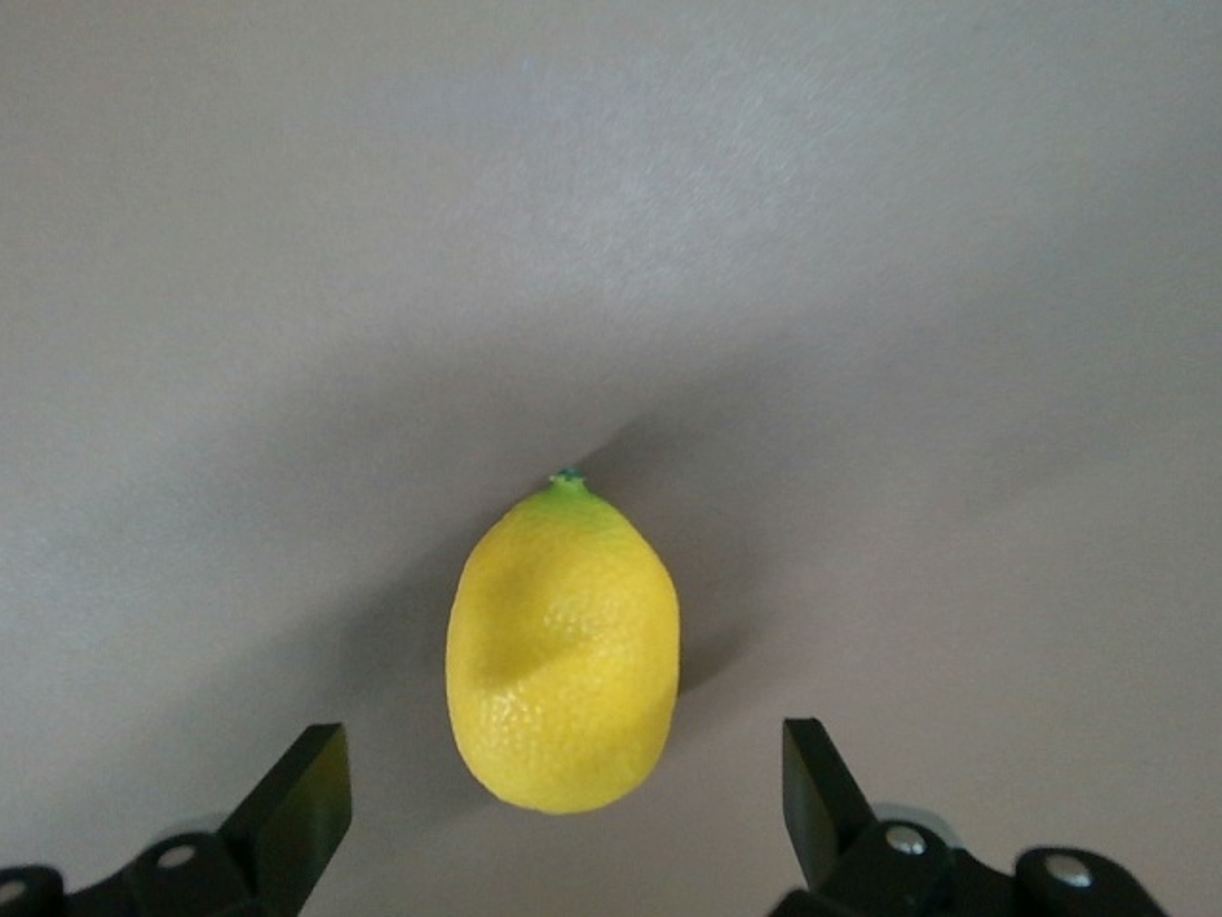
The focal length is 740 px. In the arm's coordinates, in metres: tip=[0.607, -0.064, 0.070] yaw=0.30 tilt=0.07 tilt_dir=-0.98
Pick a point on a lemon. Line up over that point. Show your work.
Lemon: pixel (562, 640)
Going straight down, the gripper lands at: (567, 730)
Gap right in the image ~ 0.000 m
Gap up in the image ~ 0.020 m
Image right, in the arm's axes = (cos(yaw), sin(yaw)) = (cos(0.30), sin(0.30)) = (0.955, 0.296)
Image up, in the arm's axes = (-sin(yaw), cos(yaw)) = (-0.296, 0.955)
Move = gap right * image right + gap up * image up = 0.000 * (0.955, 0.296) + 0.020 * (-0.296, 0.955) = (-0.006, 0.019) m
Target = tip + move = (0.607, -0.064) + (-0.006, 0.019) = (0.601, -0.045) m
Length of the move = sqrt((-0.006)**2 + 0.019**2) = 0.01992 m
Lined up already (within 0.02 m)? 0.01992 < 0.02, so yes
